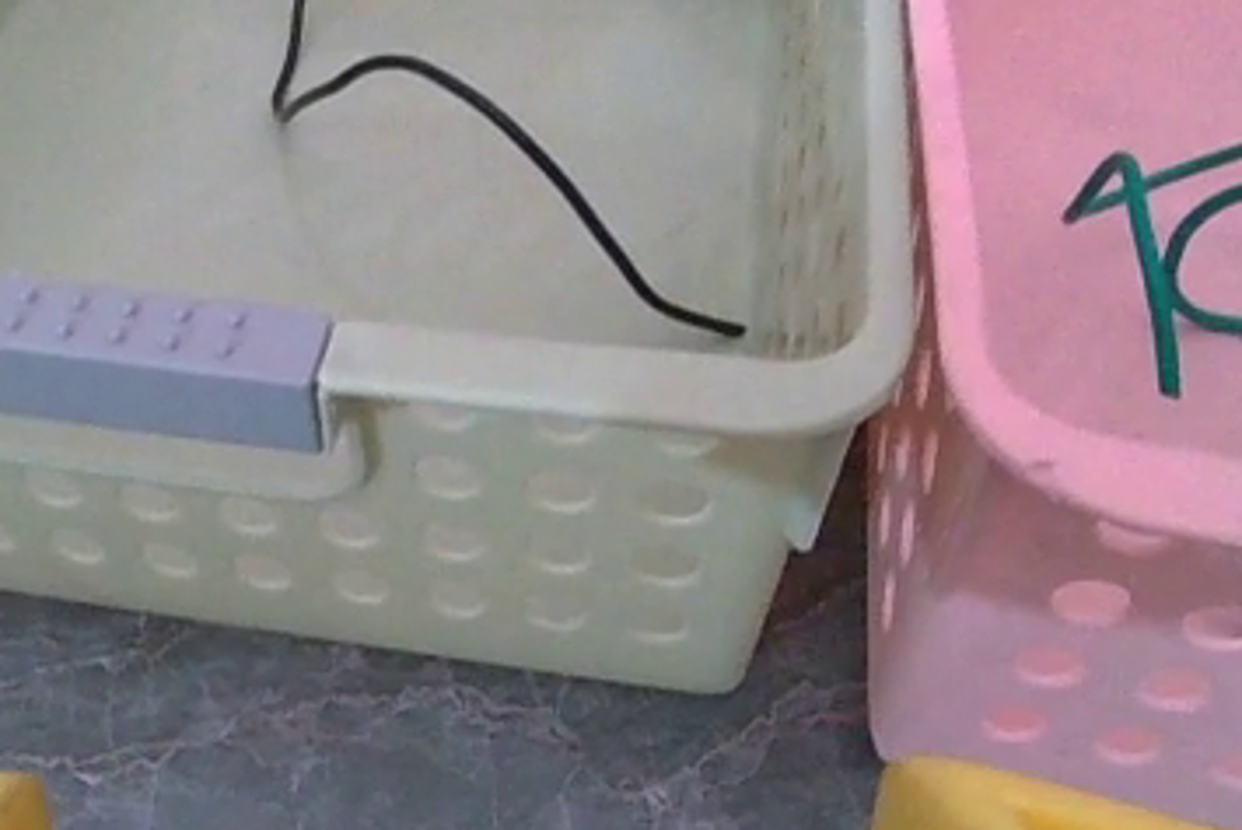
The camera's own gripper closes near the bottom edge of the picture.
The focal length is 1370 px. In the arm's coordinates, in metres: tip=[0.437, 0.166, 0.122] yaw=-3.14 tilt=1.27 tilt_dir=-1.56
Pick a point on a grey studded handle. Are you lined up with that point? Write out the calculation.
Grey studded handle: at (169, 365)
Going straight down, the gripper lands: below the image
Offset right in the image: about -0.032 m
Offset up in the image: about 0.062 m
Image right, in the arm's axes = (cos(yaw), sin(yaw)) = (cos(-3.14), sin(-3.14)) = (-1.000, -0.002)
Image up, in the arm's axes = (-sin(yaw), cos(yaw)) = (0.002, -1.000)
Move = offset right * image right + offset up * image up = -0.032 * (-1.000, -0.002) + 0.062 * (0.002, -1.000) = (0.032, -0.062) m
Goal = tip + move = (0.437, 0.166) + (0.032, -0.062) = (0.469, 0.104) m
Length of the move = sqrt(0.032^2 + (-0.062)^2) = 0.070 m
Lined up (within 0.02 m)? 0.070 >= 0.02, so no
